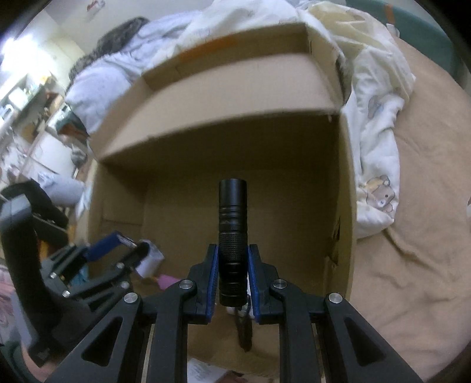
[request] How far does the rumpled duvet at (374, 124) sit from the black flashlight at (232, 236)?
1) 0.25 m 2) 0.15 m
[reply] 1)
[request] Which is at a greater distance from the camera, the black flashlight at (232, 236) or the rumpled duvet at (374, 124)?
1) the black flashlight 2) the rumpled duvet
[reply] 2)
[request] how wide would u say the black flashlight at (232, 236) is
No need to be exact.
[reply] 0.02 m
